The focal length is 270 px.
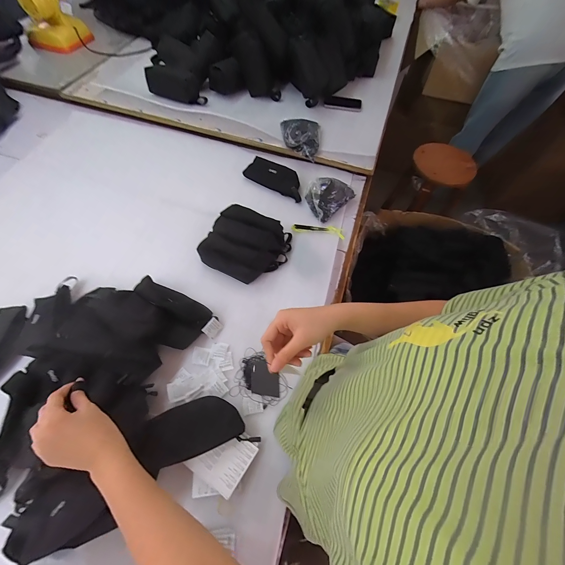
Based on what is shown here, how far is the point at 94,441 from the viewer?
349mm

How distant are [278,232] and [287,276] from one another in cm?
12.1

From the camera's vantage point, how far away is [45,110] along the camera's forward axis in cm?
103.8

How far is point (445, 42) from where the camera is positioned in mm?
1374

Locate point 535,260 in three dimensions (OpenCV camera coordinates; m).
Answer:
(0.897, -0.078, 0.952)

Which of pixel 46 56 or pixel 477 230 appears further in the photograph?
pixel 46 56

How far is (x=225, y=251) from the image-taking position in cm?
70.4

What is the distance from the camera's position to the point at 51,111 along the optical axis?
103.9 cm

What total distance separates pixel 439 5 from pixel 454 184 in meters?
1.074

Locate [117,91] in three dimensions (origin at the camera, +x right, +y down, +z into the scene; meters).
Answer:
(-0.625, -0.725, 1.018)

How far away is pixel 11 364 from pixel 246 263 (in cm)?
56.3

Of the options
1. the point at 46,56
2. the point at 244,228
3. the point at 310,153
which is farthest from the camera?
the point at 46,56

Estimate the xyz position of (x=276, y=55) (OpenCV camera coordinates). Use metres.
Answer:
(-0.024, -0.860, 1.016)

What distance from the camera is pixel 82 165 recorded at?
91.4cm

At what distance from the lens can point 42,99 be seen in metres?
1.064

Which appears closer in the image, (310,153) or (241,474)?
(241,474)

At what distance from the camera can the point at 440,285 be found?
1.083m

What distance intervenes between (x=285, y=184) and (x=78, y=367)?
71.1 centimetres

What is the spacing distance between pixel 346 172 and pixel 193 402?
84.1 centimetres

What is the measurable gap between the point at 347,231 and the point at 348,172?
0.780ft

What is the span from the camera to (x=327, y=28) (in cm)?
92.9

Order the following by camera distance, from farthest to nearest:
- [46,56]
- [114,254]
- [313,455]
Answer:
1. [46,56]
2. [114,254]
3. [313,455]

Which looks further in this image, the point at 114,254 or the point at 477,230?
the point at 477,230
